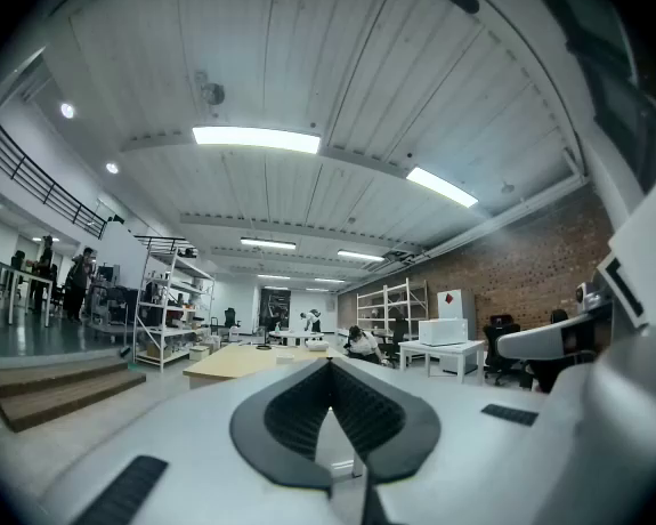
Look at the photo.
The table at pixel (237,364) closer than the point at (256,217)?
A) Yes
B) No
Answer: A
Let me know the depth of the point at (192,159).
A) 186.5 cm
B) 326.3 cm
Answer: A
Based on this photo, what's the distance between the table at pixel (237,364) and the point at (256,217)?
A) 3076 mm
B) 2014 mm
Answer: A
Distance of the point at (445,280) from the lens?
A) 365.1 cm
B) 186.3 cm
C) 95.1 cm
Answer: A
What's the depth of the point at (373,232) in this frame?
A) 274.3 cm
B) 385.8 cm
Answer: B
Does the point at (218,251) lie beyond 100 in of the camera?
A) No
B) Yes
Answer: B
